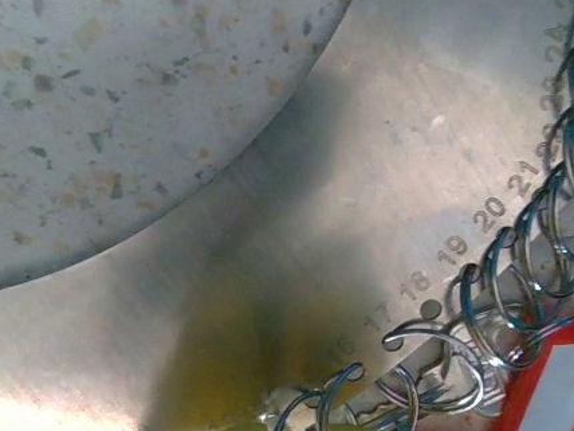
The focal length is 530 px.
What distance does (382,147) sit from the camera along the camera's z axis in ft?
0.33

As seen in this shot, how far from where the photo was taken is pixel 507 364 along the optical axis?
0.11 m

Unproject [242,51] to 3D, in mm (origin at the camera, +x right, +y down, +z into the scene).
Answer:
(-8, -28, 93)

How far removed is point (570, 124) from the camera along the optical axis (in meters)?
0.10

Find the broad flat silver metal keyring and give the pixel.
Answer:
(396, 126)

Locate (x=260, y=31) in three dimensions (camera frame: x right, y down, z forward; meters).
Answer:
(-0.005, -0.032, 0.093)

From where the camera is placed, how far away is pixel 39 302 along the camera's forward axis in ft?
0.32

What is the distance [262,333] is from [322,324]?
0.01 m

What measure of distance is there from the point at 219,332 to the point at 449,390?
0.05 m

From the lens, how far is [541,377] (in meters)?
0.11

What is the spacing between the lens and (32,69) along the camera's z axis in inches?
3.57

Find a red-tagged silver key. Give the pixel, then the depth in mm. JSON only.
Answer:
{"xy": [557, 404], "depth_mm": 110}

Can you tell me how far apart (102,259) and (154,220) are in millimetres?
12

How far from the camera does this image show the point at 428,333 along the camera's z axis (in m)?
0.11

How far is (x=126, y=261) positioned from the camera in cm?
9.9
